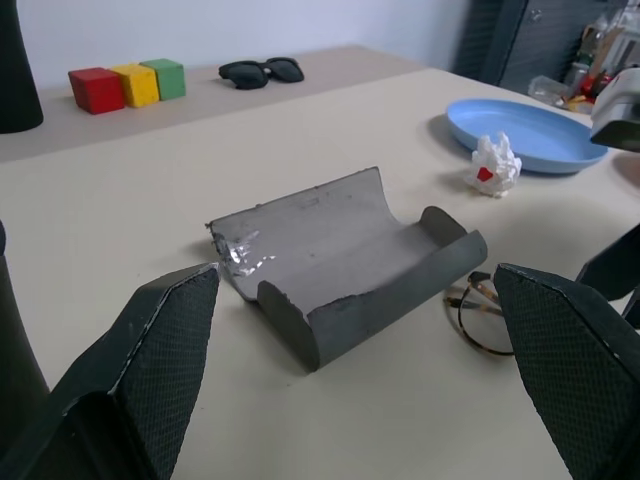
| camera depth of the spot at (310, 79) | 646 mm |
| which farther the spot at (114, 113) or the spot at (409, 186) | The spot at (114, 113) |
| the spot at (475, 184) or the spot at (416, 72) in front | The spot at (475, 184) |
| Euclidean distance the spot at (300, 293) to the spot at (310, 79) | 496 mm |
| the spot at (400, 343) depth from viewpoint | 228 mm |
